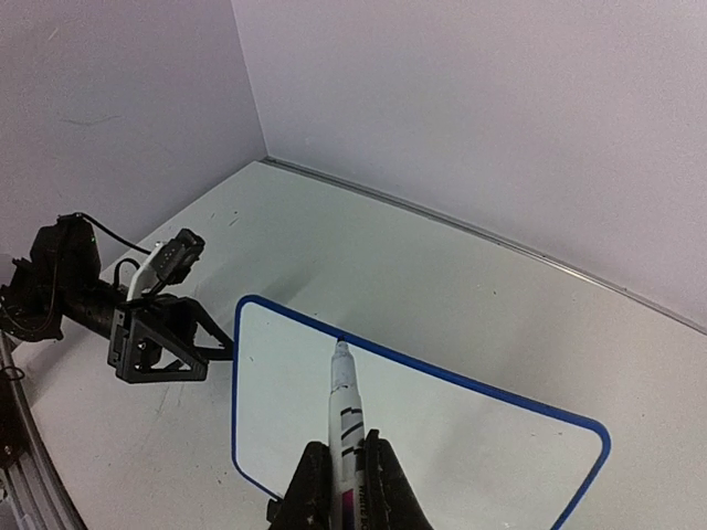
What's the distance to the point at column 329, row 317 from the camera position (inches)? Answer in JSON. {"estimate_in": 20.6}
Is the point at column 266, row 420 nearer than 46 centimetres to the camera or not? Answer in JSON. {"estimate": true}
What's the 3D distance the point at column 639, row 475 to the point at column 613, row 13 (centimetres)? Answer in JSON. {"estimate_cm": 52.7}
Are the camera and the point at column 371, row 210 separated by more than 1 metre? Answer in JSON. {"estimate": false}
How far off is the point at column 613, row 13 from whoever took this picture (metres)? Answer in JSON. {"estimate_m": 0.292}
